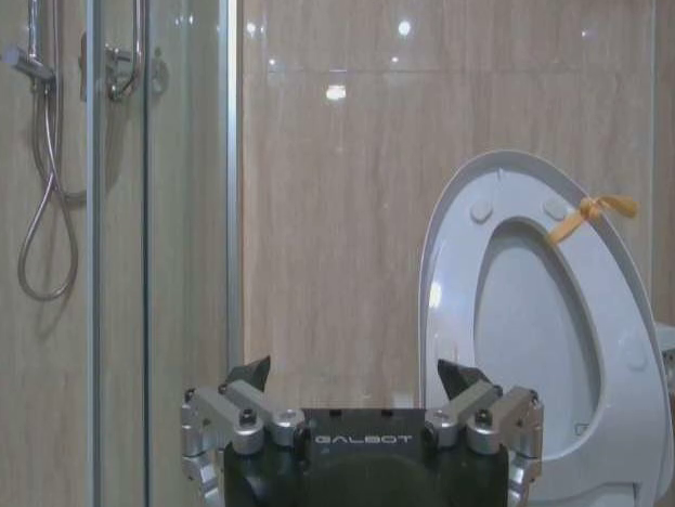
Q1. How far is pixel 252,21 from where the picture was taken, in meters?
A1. 0.926 m.

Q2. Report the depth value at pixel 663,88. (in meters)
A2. 0.878 m, roughly.

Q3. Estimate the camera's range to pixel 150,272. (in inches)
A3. Maybe 20.2 in.

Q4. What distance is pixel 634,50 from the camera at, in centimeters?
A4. About 89.7 cm.

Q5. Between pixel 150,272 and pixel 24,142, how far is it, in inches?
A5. approx 27.1 in

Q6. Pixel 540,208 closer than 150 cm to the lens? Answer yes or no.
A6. Yes.

